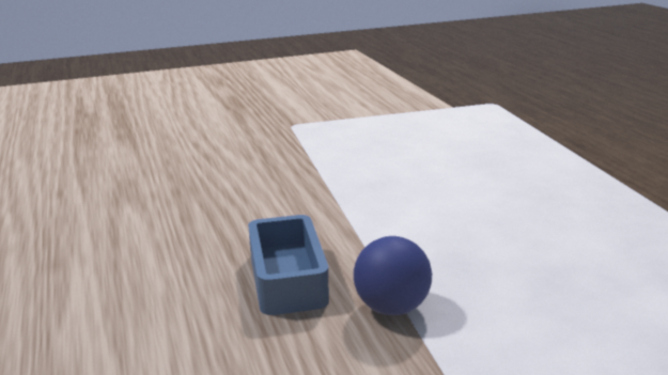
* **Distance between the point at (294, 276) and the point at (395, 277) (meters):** 0.06 metres
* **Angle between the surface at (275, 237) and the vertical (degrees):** 0 deg
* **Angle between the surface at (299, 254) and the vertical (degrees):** 89 deg
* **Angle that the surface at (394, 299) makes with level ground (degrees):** 86 deg
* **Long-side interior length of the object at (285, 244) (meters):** 0.06 metres
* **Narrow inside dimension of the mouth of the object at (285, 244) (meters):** 0.03 metres
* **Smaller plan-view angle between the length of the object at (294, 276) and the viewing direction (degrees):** 11 deg
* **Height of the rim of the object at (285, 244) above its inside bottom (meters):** 0.02 metres
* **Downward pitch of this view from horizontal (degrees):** 25 deg
